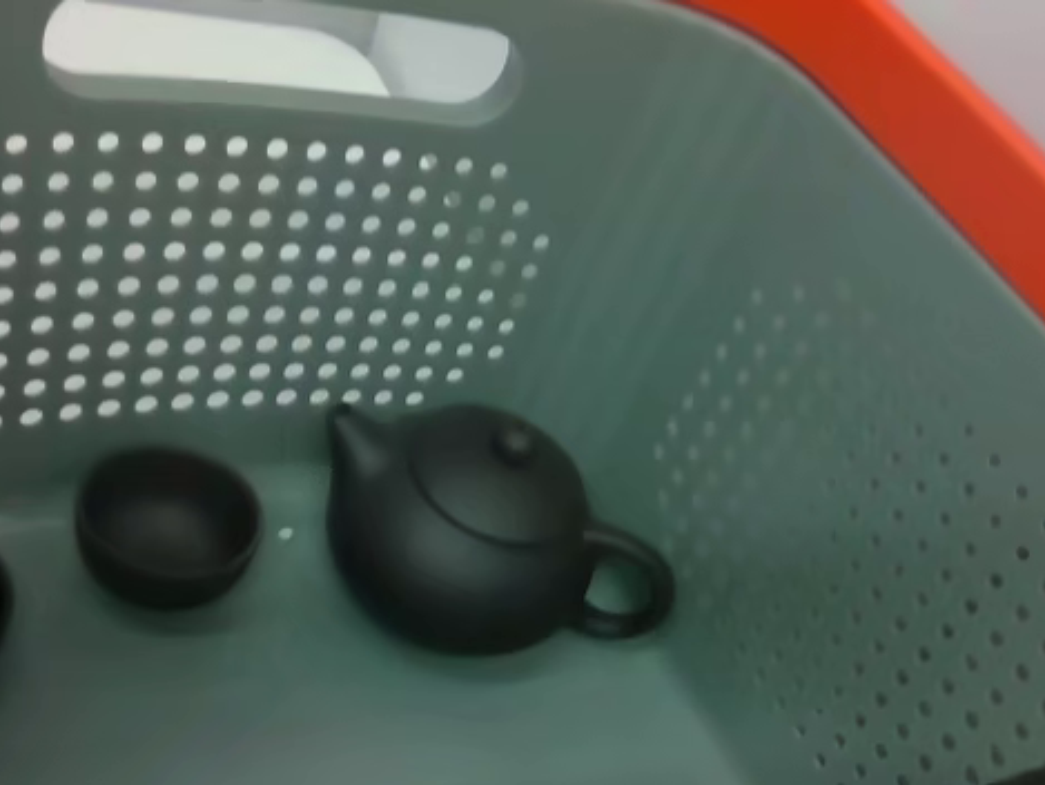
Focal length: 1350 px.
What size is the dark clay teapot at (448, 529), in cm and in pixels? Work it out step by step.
True size ≈ 9.1 cm
Edges: (328, 529), (616, 529)
Size in pixels = 616 − 328 = 288 px
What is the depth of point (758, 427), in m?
0.392
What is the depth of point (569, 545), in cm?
40.1
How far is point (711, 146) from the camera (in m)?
0.371
